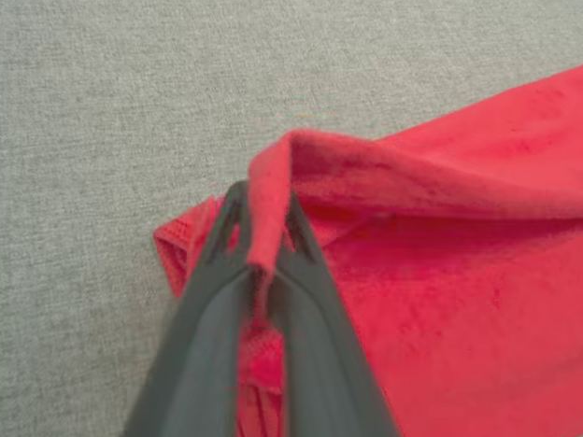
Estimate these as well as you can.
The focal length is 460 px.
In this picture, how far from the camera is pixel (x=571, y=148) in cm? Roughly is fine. 24
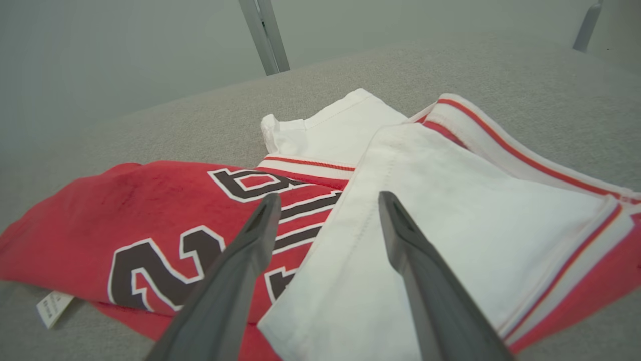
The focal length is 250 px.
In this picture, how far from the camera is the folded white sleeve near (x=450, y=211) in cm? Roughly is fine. 12
